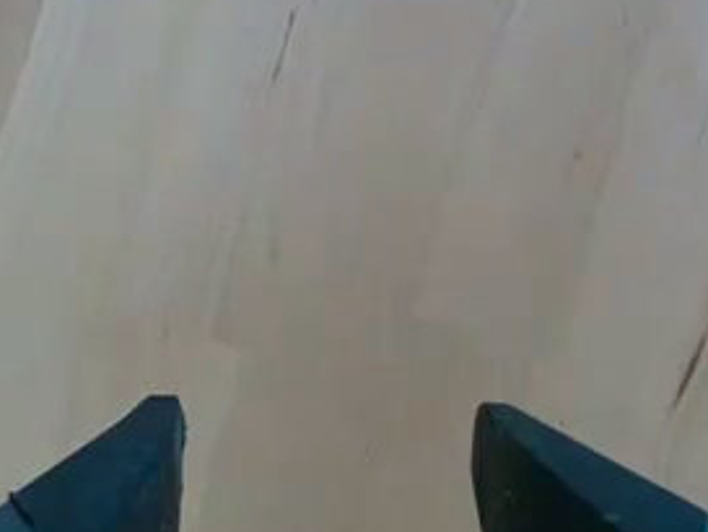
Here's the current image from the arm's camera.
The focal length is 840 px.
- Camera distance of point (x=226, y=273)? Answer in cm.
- I'd estimate 26.6 cm.
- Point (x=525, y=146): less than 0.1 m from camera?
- No.
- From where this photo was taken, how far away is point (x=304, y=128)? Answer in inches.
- The camera is 10.7 in from point (x=304, y=128).
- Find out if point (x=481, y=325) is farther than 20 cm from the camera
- Yes.
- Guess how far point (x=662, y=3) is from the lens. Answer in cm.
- It's roughly 29.9 cm from the lens.
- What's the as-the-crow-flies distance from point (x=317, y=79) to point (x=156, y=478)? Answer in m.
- ~0.208 m
